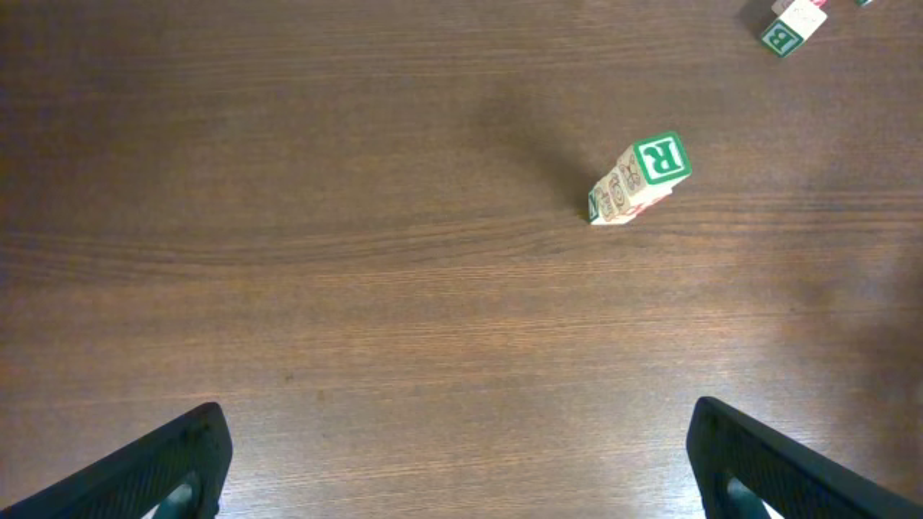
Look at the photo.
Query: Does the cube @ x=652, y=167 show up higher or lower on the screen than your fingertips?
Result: Higher
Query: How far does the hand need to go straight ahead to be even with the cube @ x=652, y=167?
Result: Approx. 212 millimetres
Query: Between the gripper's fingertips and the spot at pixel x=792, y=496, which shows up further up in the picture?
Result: The gripper's fingertips
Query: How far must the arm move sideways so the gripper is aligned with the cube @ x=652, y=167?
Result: Right by 116 millimetres
